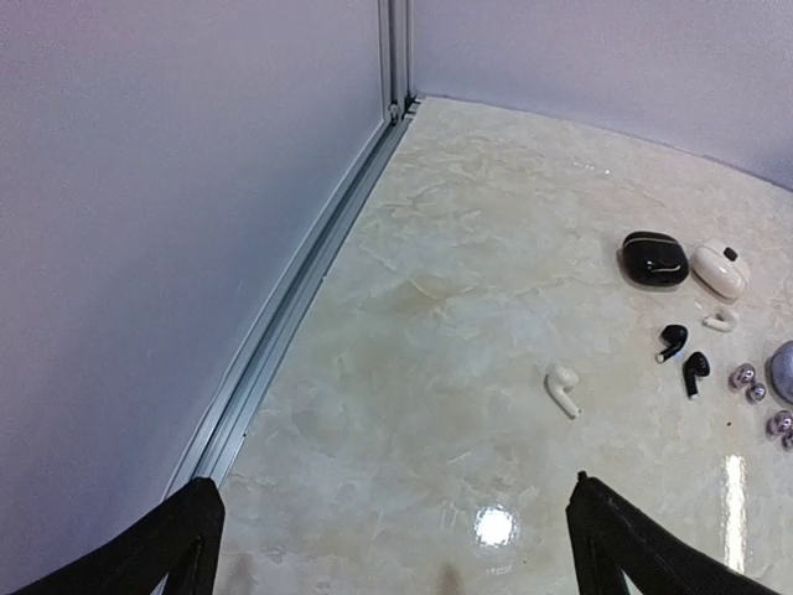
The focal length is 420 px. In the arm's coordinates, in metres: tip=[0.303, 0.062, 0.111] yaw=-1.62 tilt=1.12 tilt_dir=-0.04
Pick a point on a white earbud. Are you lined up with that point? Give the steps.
White earbud: at (563, 378)
Going straight down, the gripper lands at: (398, 547)
Gap right in the picture ≈ 0.097 m
Gap up in the picture ≈ 0.088 m
Picture right, in the arm's axes = (cos(yaw), sin(yaw)) = (cos(-1.62), sin(-1.62)) = (-0.049, -0.999)
Picture up, in the arm's axes = (-sin(yaw), cos(yaw)) = (0.999, -0.049)
Move = gap right × picture right + gap up × picture up = 0.097 × (-0.049, -0.999) + 0.088 × (0.999, -0.049) = (0.083, -0.101) m
Target = tip + move = (0.303, 0.062) + (0.083, -0.101) = (0.386, -0.039) m
Distance to move = √(0.083² + (-0.101)²) = 0.131 m
Lined up (within 0.02 m)? 0.131 ≥ 0.02, so no
